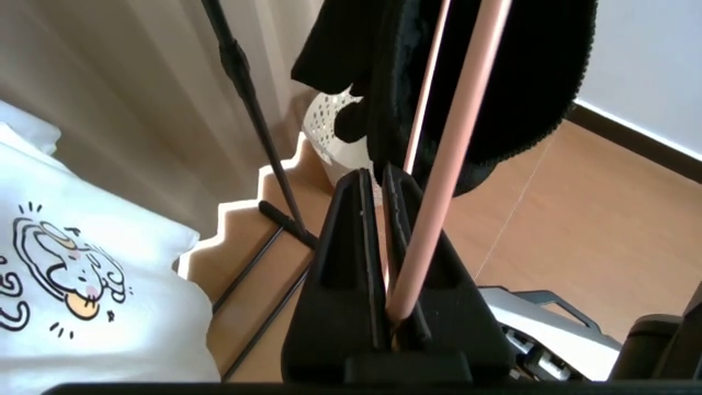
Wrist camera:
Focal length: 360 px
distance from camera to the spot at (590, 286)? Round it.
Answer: 108 cm
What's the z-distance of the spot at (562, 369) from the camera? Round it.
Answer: 83 cm
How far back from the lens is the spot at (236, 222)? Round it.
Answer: 120 cm
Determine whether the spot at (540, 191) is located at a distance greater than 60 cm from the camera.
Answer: Yes
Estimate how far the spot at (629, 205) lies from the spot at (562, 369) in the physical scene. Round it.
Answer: 67 cm
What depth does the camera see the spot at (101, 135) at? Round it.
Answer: 64 cm
